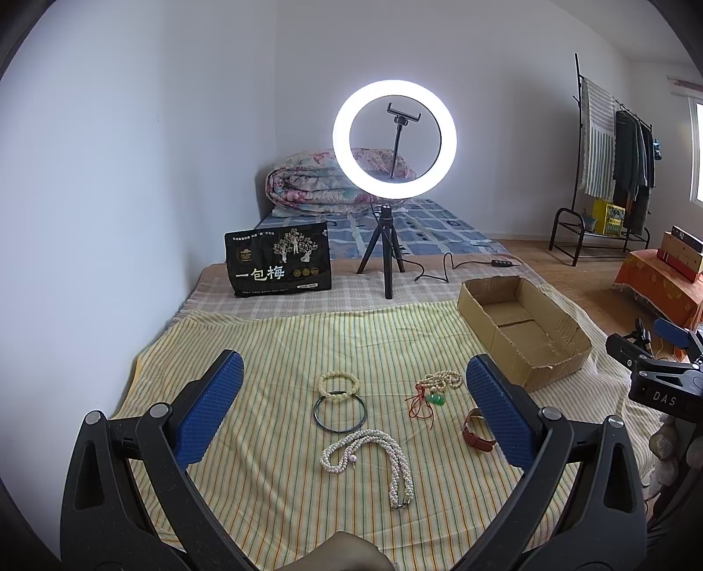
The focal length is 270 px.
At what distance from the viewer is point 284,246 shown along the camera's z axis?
22.74 inches

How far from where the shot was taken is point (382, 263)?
2.439ft

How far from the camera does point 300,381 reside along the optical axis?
0.368 m

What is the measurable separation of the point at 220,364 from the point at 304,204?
1.237 m

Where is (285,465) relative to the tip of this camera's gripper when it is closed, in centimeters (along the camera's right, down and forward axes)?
(-7.7, 18.1, 11.9)

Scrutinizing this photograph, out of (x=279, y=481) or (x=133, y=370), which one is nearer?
(x=279, y=481)

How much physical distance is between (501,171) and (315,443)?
2100 millimetres

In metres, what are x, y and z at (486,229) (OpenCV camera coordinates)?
(1.044, -0.376, 1.915)

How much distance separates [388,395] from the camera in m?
0.347

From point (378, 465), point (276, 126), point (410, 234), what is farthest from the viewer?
point (276, 126)

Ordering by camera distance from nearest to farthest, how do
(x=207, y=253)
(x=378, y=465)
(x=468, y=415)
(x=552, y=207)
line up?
(x=378, y=465)
(x=468, y=415)
(x=207, y=253)
(x=552, y=207)

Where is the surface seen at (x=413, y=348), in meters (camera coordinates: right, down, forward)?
(0.101, 0.118, 0.433)

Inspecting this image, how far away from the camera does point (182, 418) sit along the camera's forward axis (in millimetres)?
62

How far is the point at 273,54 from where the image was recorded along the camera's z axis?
1.240m

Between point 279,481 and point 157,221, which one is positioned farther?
point 157,221

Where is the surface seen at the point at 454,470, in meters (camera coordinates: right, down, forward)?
(0.116, 0.221, 0.236)

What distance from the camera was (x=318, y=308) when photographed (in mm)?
548

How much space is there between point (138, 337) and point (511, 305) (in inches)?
29.81

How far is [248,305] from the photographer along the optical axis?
552 mm

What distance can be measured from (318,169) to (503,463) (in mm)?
1241

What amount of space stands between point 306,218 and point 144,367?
1.013 m

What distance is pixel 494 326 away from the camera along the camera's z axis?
0.378 meters

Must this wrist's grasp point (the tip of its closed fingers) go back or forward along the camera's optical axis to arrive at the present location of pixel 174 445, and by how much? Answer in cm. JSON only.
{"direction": "back", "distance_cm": 7.6}

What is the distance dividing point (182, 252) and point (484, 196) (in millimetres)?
1951

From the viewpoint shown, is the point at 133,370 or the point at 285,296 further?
the point at 285,296

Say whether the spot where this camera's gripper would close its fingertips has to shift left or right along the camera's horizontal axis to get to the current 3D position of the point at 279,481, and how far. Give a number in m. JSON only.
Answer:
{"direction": "left", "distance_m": 0.080}

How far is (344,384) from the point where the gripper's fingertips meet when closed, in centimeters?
26.6
